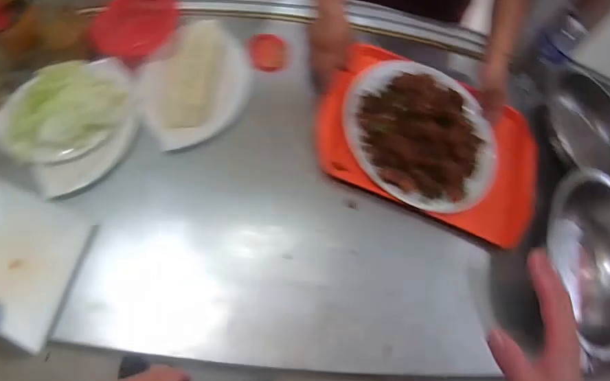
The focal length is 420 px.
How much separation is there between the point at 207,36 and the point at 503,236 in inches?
25.16

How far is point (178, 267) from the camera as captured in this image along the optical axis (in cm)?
64.7

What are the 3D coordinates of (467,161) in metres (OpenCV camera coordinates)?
(0.290, -0.057, 0.711)

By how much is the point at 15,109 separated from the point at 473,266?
2.758ft

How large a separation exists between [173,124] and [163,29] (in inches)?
8.50

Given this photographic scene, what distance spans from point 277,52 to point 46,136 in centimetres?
43.6

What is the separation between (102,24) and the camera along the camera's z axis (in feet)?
2.378

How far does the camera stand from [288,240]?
0.671m

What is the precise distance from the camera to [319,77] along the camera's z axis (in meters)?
0.736

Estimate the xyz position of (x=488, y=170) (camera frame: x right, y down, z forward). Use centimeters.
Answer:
(34.2, -4.5, 73.2)

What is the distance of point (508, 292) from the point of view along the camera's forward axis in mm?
740

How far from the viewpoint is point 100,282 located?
0.603 metres

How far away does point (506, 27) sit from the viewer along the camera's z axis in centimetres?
72.8

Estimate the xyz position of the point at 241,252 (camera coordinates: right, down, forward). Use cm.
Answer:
(-10.0, 9.8, 65.9)

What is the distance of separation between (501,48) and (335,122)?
1.258ft

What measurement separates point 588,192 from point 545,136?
0.157 meters

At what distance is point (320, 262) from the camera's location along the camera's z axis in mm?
667

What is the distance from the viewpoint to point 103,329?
0.583 m
